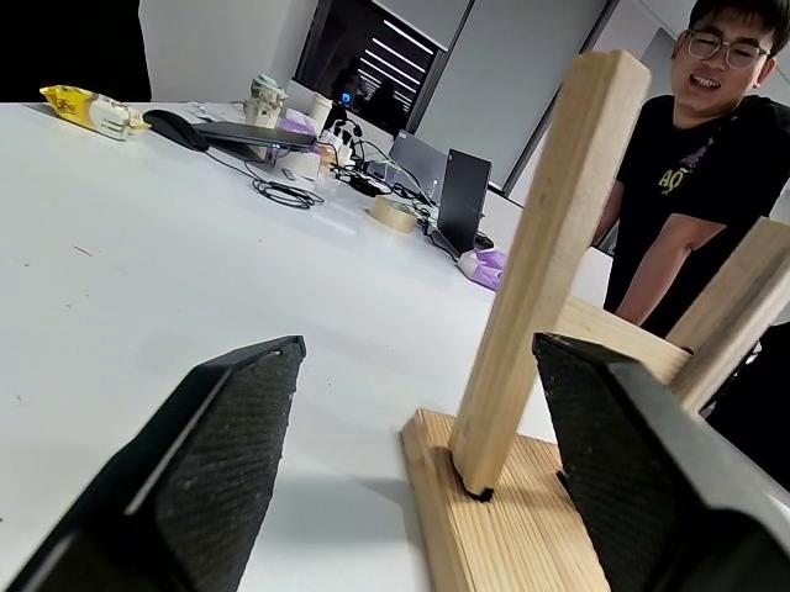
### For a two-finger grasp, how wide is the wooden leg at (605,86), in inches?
1.2 in

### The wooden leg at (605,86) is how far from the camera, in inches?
5.9 in

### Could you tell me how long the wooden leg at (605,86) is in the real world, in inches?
8.2 in

